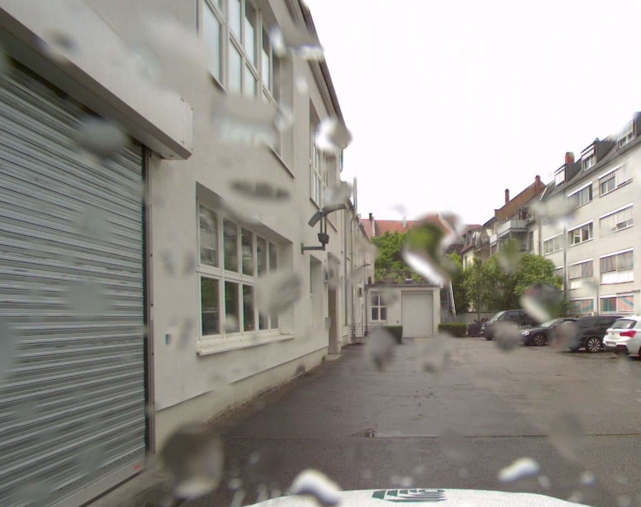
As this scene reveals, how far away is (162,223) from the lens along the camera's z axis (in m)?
5.27

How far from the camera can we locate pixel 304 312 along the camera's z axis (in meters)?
11.5

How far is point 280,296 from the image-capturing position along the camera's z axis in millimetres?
10615

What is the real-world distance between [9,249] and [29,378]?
869mm

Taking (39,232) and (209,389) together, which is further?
(209,389)

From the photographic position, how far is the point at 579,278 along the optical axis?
34.5 meters

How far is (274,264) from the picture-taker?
425 inches

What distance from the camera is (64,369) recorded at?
374 centimetres

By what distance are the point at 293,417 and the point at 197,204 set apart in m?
3.26

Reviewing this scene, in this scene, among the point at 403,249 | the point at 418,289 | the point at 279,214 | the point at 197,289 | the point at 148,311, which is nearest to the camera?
the point at 148,311

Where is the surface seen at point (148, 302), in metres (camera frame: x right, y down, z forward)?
(-1.71, 0.54, 4.96)

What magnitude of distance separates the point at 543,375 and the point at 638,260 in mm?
23619

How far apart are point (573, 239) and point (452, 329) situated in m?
16.4

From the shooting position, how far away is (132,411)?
4457 millimetres

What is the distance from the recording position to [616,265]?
29155 mm

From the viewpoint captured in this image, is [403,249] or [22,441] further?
[403,249]

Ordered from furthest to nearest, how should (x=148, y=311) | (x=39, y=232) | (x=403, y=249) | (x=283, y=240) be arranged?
(x=403, y=249)
(x=283, y=240)
(x=148, y=311)
(x=39, y=232)

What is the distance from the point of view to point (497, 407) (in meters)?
6.07

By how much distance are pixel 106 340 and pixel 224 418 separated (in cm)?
261

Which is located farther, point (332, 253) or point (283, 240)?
point (332, 253)

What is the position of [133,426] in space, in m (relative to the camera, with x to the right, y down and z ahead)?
(-1.75, 1.66, 4.46)

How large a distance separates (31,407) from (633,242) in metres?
33.4

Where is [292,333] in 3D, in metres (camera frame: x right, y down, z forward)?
(-0.59, 1.87, 10.49)
